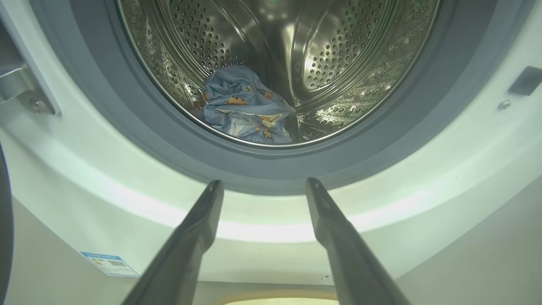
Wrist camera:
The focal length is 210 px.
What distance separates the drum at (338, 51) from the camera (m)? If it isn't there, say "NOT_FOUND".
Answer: 0.451
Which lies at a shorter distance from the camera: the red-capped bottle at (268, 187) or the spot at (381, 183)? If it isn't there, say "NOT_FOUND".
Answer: NOT_FOUND
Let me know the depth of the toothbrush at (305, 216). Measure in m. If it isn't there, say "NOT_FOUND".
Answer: NOT_FOUND
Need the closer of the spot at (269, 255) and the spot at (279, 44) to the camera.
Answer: spot at (269, 255)
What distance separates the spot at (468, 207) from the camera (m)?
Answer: 0.232
